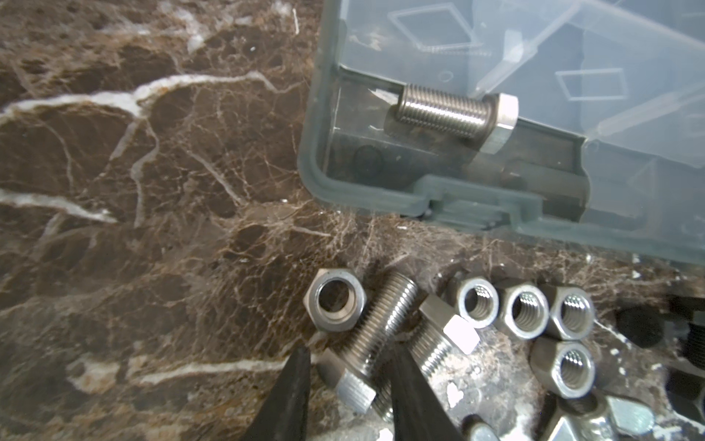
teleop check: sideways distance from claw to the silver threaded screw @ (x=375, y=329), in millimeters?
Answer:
For the silver threaded screw @ (x=375, y=329): 11 mm right.
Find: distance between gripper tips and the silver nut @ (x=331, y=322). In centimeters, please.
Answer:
Estimated at 1.5 cm.
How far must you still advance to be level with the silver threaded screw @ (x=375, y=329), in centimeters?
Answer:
1.0 cm more.
